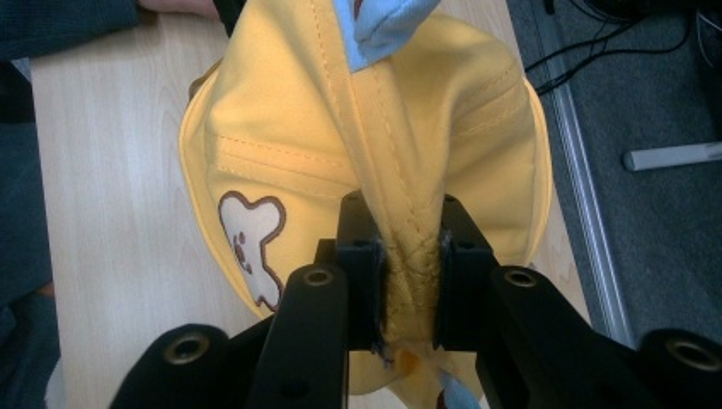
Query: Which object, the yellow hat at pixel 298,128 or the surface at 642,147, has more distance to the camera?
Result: the surface at 642,147
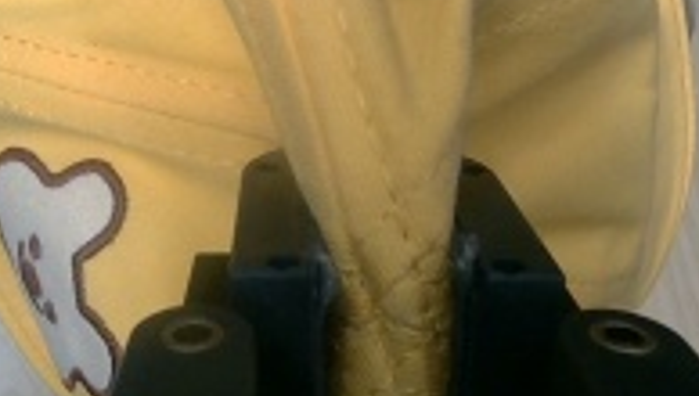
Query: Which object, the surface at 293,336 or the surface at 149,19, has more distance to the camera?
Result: the surface at 149,19
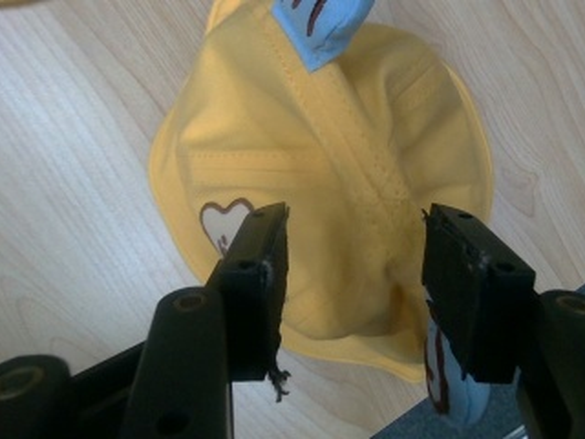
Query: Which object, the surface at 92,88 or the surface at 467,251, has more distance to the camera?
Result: the surface at 92,88
